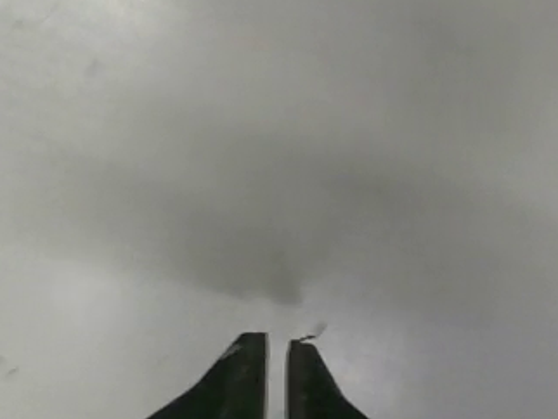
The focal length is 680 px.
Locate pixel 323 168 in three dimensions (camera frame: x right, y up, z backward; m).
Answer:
(0.010, 0.009, -0.157)

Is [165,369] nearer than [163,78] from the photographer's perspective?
No

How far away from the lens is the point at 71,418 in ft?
0.573

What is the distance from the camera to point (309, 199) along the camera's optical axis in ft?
0.523

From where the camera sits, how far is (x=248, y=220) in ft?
0.525

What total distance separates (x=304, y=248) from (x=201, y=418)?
6.5cm

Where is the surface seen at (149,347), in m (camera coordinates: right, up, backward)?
(-0.032, -0.035, -0.169)

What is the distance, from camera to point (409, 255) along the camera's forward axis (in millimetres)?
165

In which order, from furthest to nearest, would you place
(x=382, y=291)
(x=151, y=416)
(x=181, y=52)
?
1. (x=382, y=291)
2. (x=181, y=52)
3. (x=151, y=416)

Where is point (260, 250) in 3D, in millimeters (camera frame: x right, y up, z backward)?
(-4, -10, -163)

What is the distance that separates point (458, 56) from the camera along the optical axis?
15.1 centimetres

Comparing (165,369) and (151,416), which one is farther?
(165,369)

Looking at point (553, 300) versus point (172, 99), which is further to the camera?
point (553, 300)

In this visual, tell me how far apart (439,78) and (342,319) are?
0.204ft

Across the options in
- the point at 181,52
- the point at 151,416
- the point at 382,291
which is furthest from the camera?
the point at 382,291

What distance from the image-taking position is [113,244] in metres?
0.160

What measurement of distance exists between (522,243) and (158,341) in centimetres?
9.4

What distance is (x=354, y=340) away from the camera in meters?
0.172

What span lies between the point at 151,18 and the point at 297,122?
3.7cm

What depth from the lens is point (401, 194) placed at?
160 mm

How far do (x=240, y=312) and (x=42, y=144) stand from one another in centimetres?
6.0

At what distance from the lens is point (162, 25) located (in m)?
0.145
